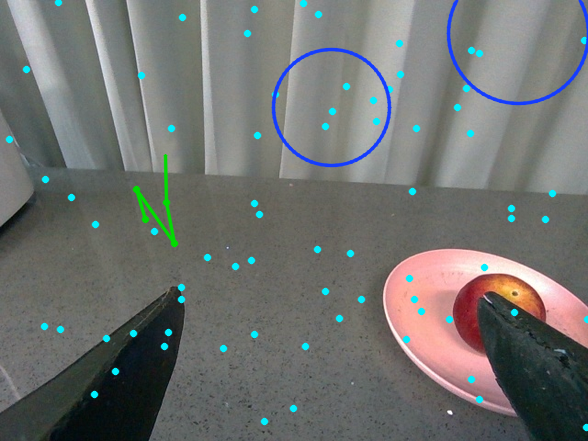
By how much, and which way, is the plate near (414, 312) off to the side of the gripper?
right: 130 millimetres
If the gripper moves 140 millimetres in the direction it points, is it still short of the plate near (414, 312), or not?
yes
